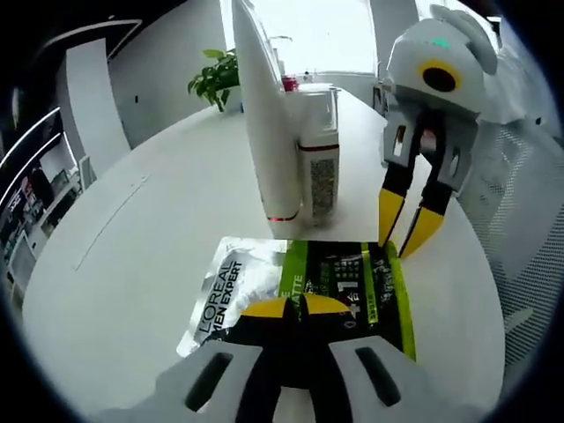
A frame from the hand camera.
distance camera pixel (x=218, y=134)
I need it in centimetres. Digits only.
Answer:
48.2
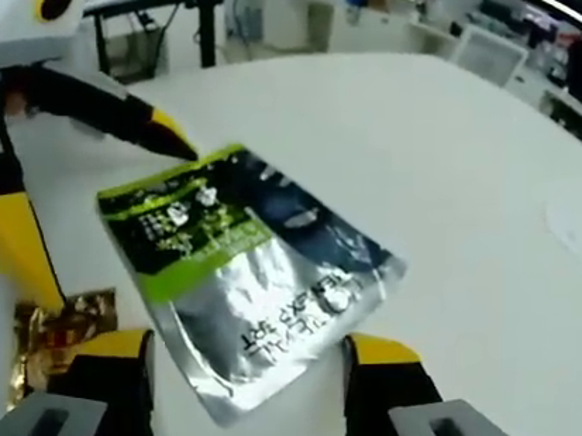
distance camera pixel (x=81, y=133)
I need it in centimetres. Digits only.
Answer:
23.4
